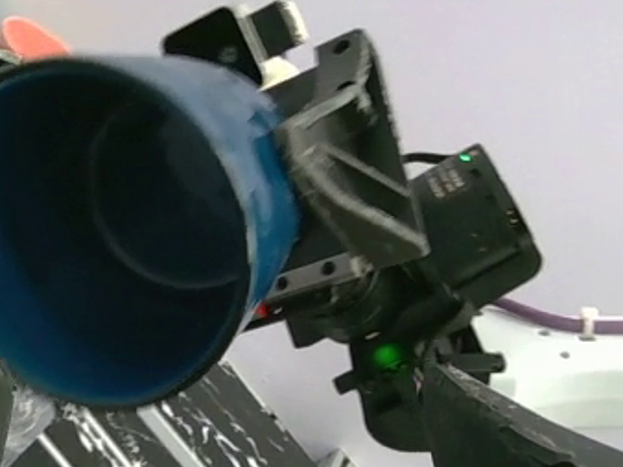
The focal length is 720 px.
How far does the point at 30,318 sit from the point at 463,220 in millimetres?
218

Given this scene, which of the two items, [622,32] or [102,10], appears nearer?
[622,32]

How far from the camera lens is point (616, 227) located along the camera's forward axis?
752 millimetres

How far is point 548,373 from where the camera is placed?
38.6 centimetres

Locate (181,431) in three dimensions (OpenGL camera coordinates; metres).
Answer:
(-0.114, -0.173, -0.611)

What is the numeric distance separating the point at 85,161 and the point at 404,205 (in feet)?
0.36

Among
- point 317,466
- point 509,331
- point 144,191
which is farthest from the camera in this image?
point 317,466

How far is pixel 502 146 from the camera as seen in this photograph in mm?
766

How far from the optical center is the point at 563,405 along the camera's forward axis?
1.290 feet

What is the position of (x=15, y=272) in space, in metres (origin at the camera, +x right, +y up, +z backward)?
(-0.085, -0.011, -0.199)

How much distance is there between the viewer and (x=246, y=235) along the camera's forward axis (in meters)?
0.16

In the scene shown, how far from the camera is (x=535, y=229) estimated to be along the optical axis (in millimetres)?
771

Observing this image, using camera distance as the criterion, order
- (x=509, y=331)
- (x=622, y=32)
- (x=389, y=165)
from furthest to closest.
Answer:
(x=622, y=32), (x=509, y=331), (x=389, y=165)

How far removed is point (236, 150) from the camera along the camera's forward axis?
0.550 feet

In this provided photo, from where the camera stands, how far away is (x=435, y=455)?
14.2 cm

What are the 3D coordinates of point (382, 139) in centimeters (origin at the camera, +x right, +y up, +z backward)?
(2.6, 3.5, -27.7)

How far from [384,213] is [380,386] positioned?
0.14m

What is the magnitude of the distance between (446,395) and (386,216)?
0.349 ft

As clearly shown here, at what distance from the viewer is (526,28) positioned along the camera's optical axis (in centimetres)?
74.6

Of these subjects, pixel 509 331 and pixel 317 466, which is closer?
pixel 509 331

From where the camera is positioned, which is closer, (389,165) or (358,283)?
(389,165)

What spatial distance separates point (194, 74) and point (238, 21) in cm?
15.5

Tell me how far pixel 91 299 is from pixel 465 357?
0.733 ft
